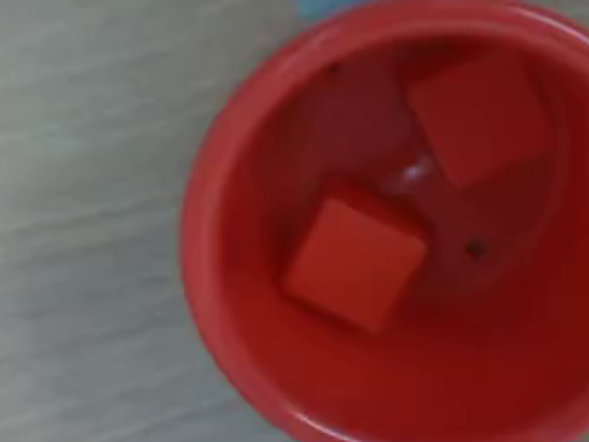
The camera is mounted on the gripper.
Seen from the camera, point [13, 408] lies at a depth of 30.2 cm.
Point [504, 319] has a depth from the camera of 26.3 cm.
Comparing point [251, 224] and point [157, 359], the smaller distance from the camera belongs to point [251, 224].
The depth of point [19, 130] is 27.6 cm.
